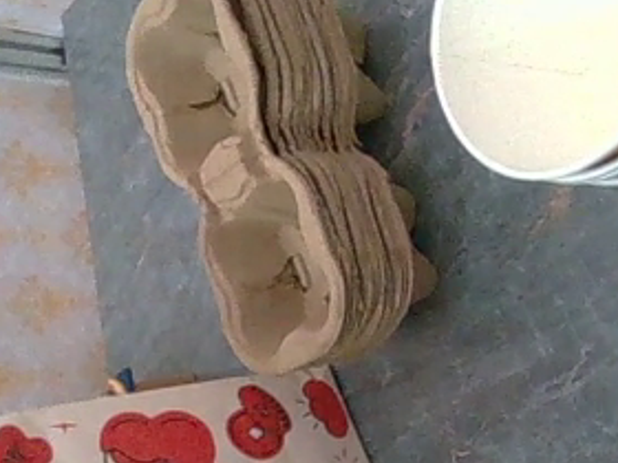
<question>Estimate the camera's range to pixel (x=56, y=166). (Unit: cm) Leave out the unit.</question>
<answer>94.0</answer>
<question>Estimate the camera's range to pixel (x=590, y=47). (Unit: cm) Leave out the unit.</question>
<answer>23.1</answer>
<question>Estimate the camera's range to pixel (x=427, y=29). (Unit: cm) Leave out the unit.</question>
<answer>48.4</answer>
<question>Estimate the camera's range to pixel (x=537, y=457). (Unit: cm) Leave out the unit.</question>
<answer>41.6</answer>
<question>Estimate the camera's range to pixel (x=429, y=60). (Unit: cm) Leave out the unit.</question>
<answer>48.2</answer>
<question>Estimate the camera's range to pixel (x=497, y=36). (Unit: cm) Leave out the unit.</question>
<answer>25.7</answer>
<question>Give me the range from the camera to pixel (x=73, y=455). (Unit: cm) Leave out the unit.</question>
<answer>43.2</answer>
<question>I need the actual distance from pixel (x=427, y=29) to pixel (x=56, y=166), not the on-screen one. (Unit: cm) Leave out the unit.</question>
<answer>56.4</answer>
